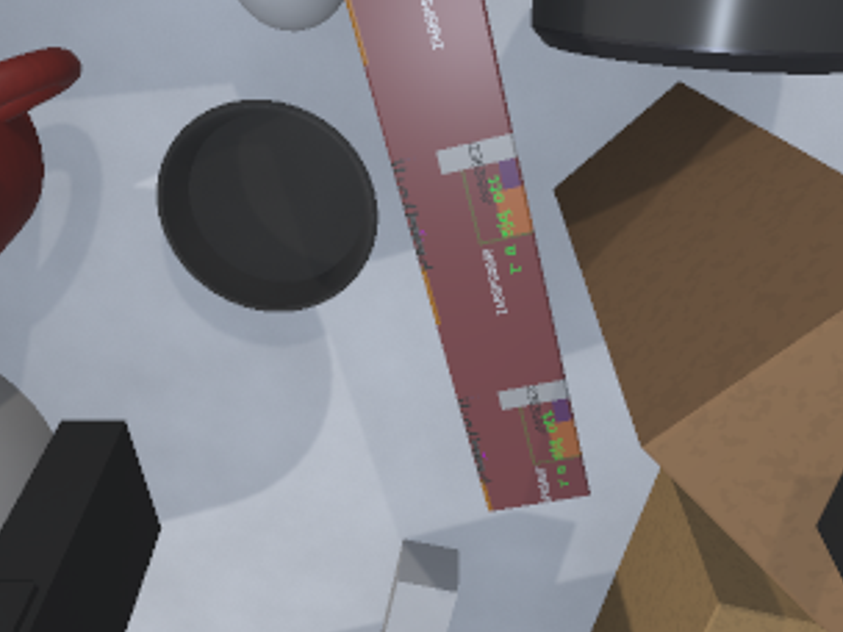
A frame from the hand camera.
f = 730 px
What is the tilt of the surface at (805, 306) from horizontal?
Around 90 deg

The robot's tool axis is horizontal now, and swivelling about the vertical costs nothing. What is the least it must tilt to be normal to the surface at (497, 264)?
Around 90 deg

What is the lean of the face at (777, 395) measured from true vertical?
Around 90 deg

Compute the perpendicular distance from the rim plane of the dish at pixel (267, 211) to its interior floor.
Around 1.2 cm

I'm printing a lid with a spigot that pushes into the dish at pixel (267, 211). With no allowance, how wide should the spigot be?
Around 7.0 cm

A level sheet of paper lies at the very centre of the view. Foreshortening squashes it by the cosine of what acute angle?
Around 27 deg

